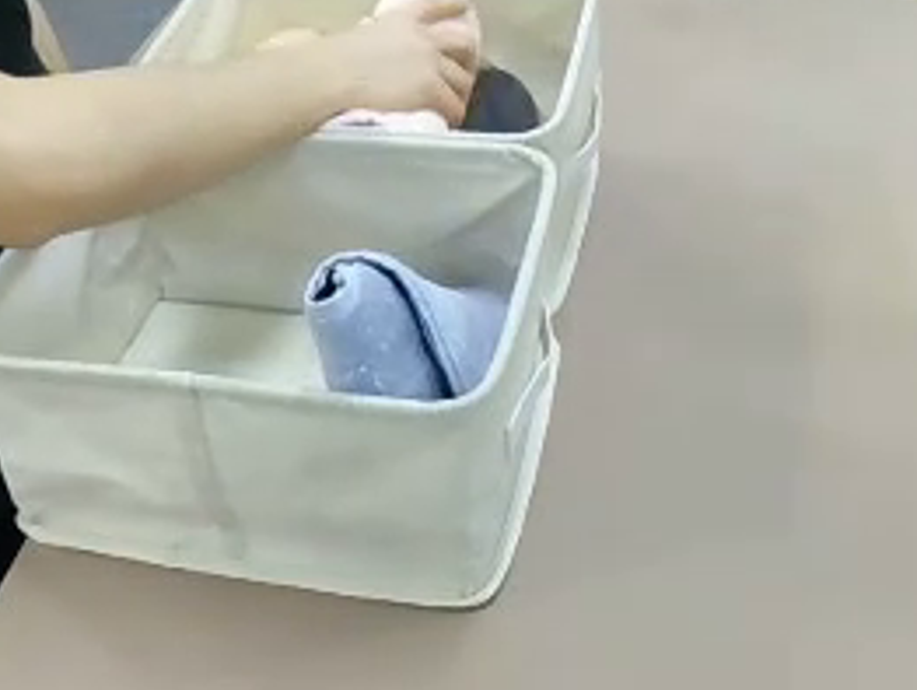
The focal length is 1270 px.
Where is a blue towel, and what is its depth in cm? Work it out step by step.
Location: (397, 334)
Opposite edges: (383, 395), (415, 269)
Apparent size = √((415 − 383)² + (395 − 269)²) = 130 px
Actual size ≈ 5.9 cm
Distance = focal length × actual size / apparent size = 1270 × 5.9 / 130 = 57.6 cm
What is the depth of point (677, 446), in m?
0.705
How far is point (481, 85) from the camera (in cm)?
84.3
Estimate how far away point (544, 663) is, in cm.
61.8
